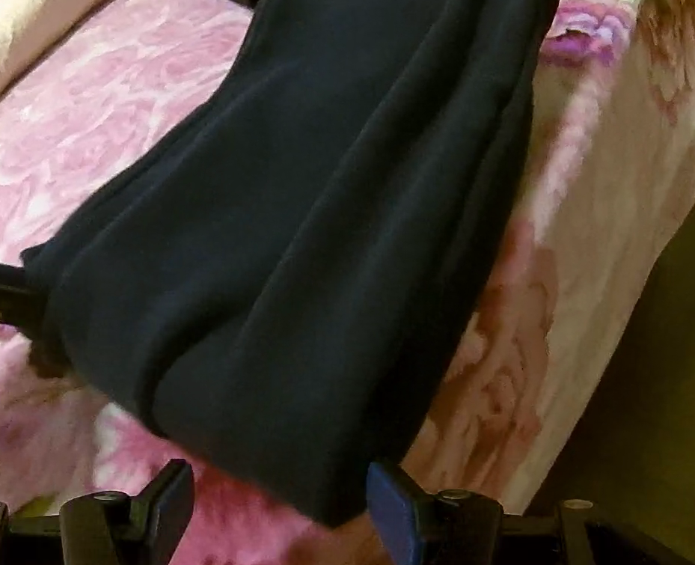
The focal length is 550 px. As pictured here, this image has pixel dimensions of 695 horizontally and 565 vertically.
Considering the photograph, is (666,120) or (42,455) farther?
(666,120)

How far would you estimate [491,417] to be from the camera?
0.271 meters

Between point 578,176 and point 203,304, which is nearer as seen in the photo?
point 203,304

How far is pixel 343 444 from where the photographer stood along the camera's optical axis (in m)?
0.171

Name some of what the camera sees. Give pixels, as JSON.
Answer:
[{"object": "garment", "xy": [314, 191]}]

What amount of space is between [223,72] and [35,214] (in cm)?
19.6

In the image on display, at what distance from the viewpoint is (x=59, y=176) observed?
43.0cm

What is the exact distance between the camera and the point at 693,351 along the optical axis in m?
0.717

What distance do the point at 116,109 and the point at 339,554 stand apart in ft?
1.408

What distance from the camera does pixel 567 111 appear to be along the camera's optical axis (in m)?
0.295

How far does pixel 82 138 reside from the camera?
0.459 m

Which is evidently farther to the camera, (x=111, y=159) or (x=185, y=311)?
(x=111, y=159)

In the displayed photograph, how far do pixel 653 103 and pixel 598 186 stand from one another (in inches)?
6.22

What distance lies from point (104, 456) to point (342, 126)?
0.633 feet

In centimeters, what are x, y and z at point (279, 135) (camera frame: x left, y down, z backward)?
(3.2, -7.2, -26.7)

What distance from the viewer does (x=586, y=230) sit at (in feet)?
1.017

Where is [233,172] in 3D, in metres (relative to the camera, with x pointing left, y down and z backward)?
(0.053, -0.053, -0.260)

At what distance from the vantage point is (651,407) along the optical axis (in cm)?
68.7
